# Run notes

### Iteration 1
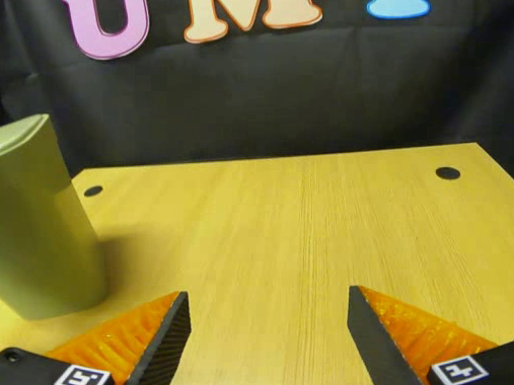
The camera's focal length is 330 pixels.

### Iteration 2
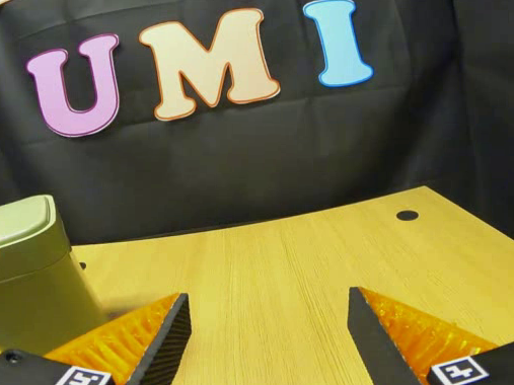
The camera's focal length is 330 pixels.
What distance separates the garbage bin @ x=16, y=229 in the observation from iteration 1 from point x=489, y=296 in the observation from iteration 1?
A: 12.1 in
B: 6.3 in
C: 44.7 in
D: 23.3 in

D

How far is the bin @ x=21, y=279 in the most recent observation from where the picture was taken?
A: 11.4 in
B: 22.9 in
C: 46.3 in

A

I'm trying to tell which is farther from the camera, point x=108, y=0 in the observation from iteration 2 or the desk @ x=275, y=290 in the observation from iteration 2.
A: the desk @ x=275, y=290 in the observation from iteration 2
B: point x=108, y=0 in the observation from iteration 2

B

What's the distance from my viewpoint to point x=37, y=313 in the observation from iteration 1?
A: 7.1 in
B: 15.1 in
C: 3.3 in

B

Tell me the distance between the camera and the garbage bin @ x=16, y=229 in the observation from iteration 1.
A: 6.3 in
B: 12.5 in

B

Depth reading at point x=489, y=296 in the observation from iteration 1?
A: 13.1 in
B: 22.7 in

A

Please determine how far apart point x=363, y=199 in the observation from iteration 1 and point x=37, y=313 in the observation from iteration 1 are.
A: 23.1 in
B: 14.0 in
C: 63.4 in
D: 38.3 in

A

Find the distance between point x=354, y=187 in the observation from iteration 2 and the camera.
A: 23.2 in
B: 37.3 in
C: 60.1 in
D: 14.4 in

B

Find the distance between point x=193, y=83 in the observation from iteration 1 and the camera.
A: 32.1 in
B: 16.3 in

A

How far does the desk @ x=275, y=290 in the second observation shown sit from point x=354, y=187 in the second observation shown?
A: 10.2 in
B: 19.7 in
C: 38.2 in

B

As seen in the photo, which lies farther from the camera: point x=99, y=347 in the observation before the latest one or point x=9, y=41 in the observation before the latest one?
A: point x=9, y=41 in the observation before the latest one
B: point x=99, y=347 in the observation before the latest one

A

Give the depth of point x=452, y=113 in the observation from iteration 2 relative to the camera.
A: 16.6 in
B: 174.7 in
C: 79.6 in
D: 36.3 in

D

